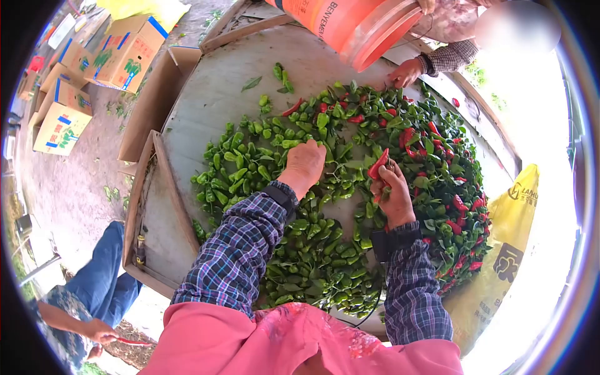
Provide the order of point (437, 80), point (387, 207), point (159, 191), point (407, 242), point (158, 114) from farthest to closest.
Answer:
point (158, 114), point (437, 80), point (159, 191), point (387, 207), point (407, 242)

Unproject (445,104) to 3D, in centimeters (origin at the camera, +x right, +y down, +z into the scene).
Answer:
(61.4, -32.7, 55.0)

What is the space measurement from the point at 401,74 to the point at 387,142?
236 millimetres

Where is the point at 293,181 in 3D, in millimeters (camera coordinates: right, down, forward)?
(-2, -6, 365)

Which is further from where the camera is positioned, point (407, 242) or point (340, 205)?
point (340, 205)

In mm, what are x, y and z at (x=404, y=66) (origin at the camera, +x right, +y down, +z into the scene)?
(343, -368, 444)

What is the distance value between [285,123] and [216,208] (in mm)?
281

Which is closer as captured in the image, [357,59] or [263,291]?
[357,59]

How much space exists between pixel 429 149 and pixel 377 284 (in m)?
0.42

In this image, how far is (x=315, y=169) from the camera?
38.6 cm

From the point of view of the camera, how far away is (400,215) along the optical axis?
33.8 cm

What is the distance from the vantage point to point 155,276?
1.362 ft

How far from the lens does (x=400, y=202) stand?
33.8 cm

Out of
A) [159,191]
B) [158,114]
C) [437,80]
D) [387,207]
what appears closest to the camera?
[387,207]

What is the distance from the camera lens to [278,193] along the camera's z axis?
322 mm

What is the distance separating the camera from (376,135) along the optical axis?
0.49m

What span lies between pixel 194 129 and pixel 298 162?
31.0 cm

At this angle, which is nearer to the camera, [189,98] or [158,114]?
[189,98]

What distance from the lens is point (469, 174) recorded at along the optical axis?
0.38 meters

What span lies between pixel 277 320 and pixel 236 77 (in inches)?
22.79

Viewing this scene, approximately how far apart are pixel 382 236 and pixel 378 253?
0.04 m

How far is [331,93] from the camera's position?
18.90 inches

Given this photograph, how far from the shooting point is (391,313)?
26.8 cm
